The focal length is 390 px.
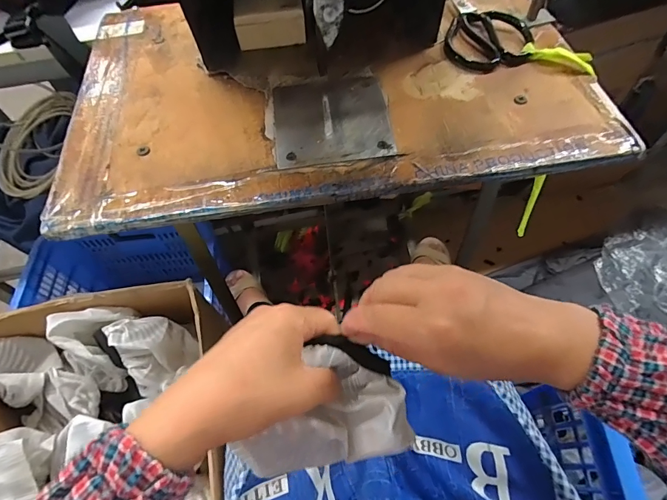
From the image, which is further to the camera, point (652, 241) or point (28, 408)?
point (652, 241)

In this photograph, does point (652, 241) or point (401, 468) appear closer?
point (401, 468)

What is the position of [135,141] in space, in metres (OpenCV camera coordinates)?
(-0.223, -0.123, 0.436)

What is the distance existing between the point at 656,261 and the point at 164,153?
4.411 feet

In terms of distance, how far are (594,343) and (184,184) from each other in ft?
1.225

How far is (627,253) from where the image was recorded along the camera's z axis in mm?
1145

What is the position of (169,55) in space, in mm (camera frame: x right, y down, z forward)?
(-218, -258, 514)

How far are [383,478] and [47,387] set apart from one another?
492 mm

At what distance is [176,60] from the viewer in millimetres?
507

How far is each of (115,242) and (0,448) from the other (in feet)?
1.930

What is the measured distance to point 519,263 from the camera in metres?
1.225

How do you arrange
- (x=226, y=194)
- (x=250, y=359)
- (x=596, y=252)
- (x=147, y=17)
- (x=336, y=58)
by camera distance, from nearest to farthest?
(x=250, y=359), (x=226, y=194), (x=336, y=58), (x=147, y=17), (x=596, y=252)

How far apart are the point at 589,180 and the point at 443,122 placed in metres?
0.938

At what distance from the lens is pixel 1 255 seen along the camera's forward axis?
1221mm

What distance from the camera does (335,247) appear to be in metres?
1.233

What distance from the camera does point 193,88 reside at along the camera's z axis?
0.476 metres

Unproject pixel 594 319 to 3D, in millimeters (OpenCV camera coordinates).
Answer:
(166, 44, 247)

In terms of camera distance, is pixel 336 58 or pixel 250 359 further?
pixel 336 58

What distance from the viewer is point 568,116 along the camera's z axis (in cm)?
42.5

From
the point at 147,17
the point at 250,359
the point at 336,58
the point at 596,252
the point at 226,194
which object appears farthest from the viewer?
the point at 596,252

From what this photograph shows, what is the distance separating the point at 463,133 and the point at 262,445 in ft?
1.165

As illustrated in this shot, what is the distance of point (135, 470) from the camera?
192mm

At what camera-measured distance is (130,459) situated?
19.3 centimetres
